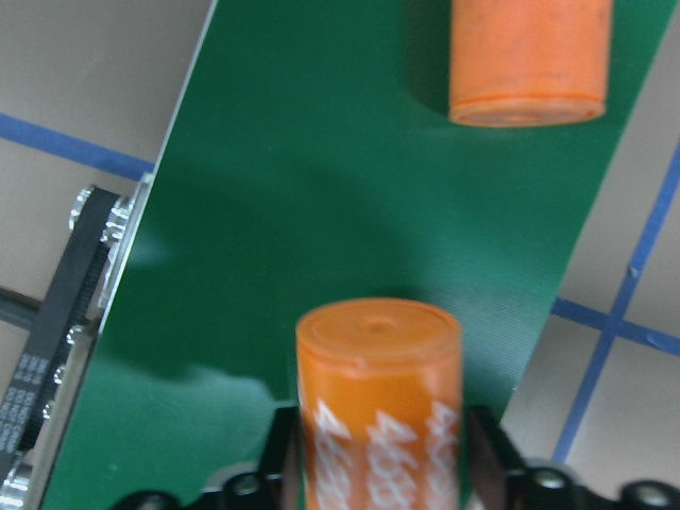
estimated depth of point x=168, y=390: 6.8 inches.
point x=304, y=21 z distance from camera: 6.4 inches.
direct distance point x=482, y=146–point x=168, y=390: 5.5 inches.
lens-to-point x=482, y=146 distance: 6.9 inches.
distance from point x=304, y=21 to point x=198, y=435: 5.8 inches.
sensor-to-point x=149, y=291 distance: 6.5 inches.
